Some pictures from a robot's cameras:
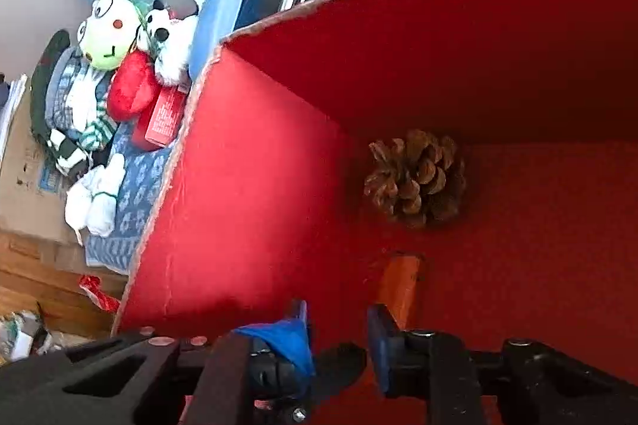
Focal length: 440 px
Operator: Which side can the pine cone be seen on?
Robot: right
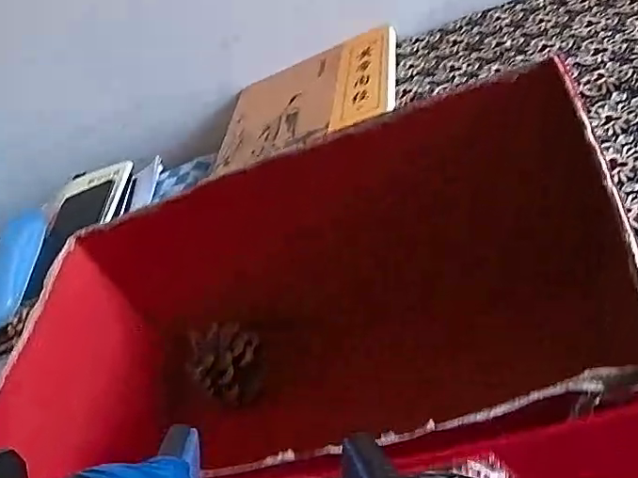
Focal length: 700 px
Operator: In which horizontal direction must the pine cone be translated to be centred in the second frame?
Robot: right
